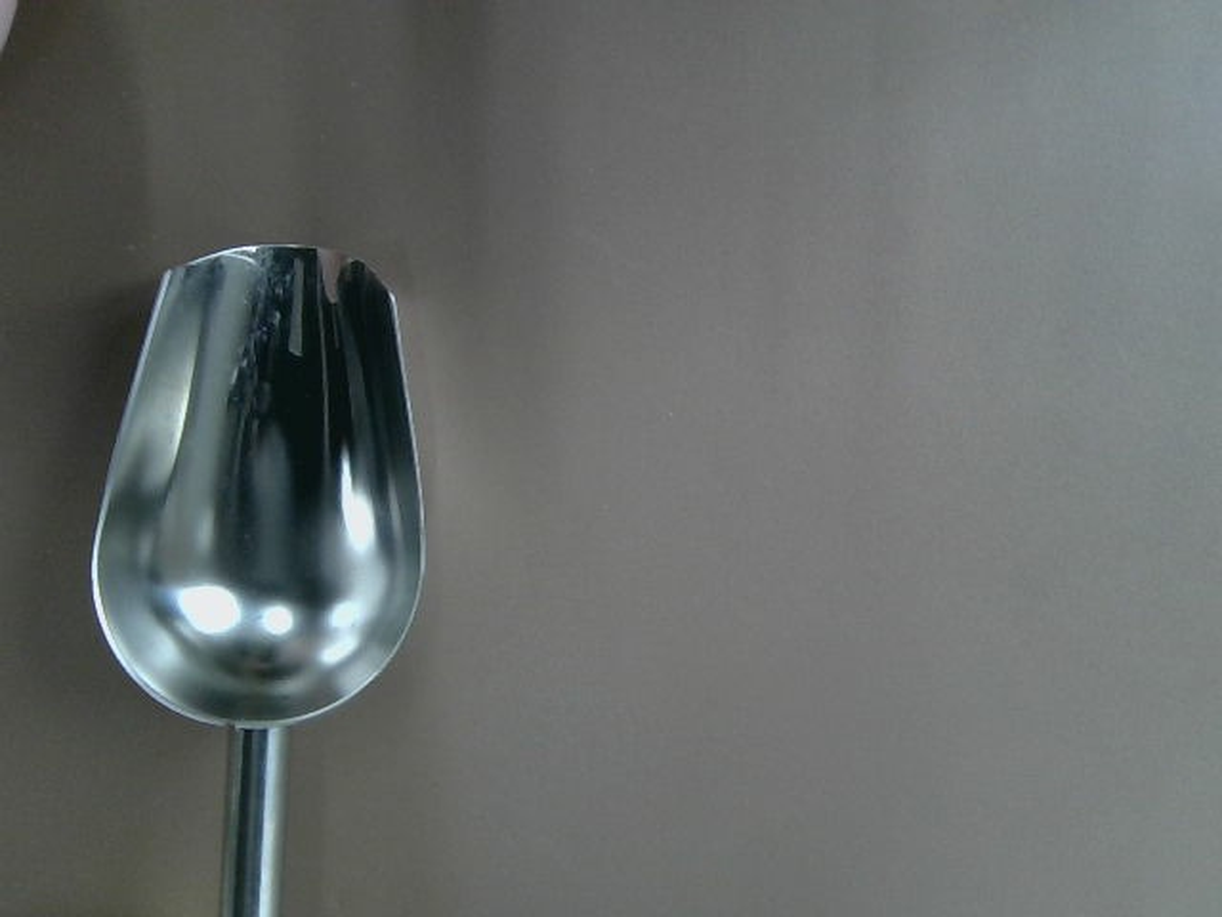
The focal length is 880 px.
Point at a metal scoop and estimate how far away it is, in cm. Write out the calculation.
Location: (260, 543)
Edges: (94, 581), (419, 581)
Span in pixels = 419 − 94 = 325 px
Real span ≈ 9.5 cm
Distance = focal length × real span ÷ span in pixels = 880 × 9.5 ÷ 325 = 25.7 cm
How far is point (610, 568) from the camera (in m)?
0.316
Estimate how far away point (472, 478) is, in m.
0.307
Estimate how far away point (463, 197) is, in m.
0.290
